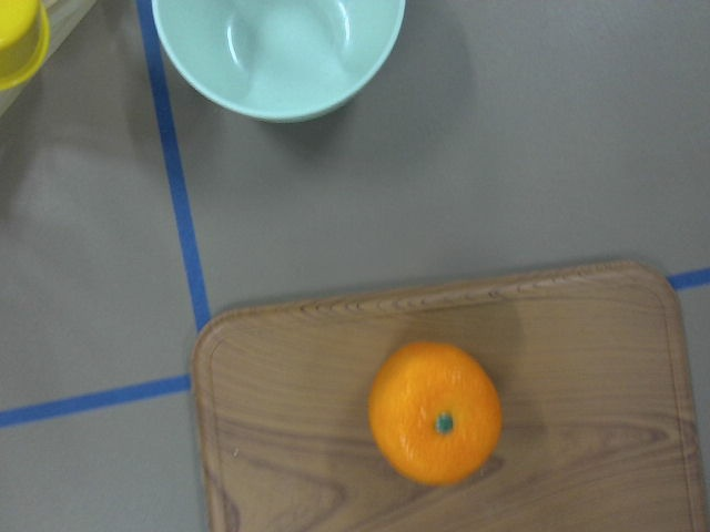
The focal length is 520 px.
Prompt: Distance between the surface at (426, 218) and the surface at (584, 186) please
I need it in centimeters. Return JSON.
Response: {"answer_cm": 10.3}

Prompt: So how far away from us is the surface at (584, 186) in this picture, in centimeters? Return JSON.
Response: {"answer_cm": 32.8}

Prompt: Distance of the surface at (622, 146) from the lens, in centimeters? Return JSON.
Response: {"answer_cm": 33.0}

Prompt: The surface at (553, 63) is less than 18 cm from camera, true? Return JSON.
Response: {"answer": false}

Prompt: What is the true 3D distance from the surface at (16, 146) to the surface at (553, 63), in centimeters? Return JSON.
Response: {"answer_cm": 34.7}

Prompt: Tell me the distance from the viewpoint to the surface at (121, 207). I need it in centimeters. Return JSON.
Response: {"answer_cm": 32.6}

